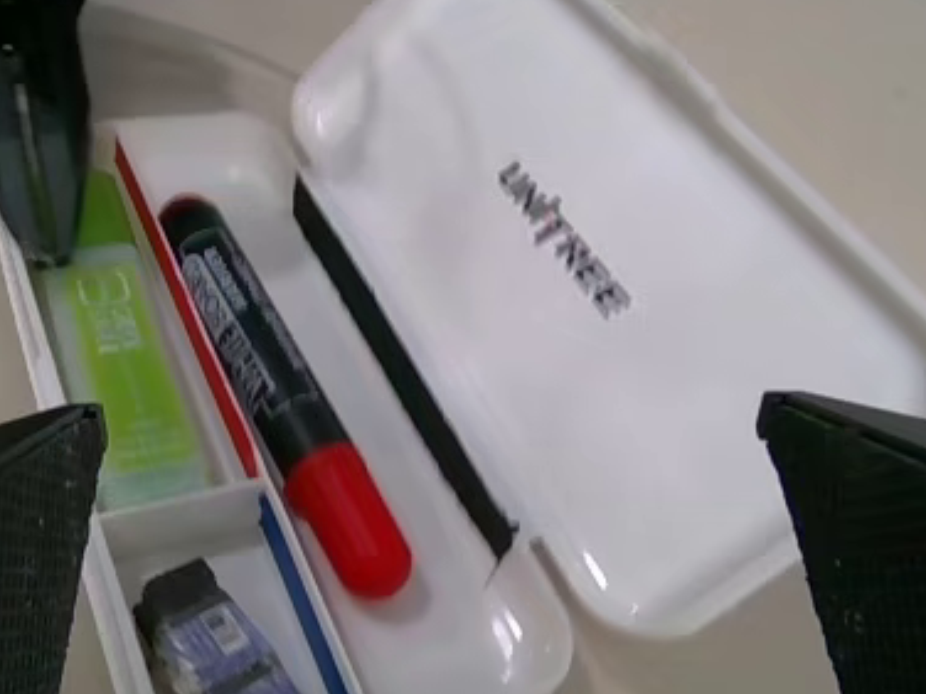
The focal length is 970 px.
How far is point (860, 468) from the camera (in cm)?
8.4
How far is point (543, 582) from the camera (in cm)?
19.9
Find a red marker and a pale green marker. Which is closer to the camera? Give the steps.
Red marker: pixel (331, 488), depth ≈ 20.4 cm
Pale green marker: pixel (112, 353), depth ≈ 23.3 cm
Comparison: 20.4 < 23.3
Closer: red marker
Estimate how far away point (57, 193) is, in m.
0.246
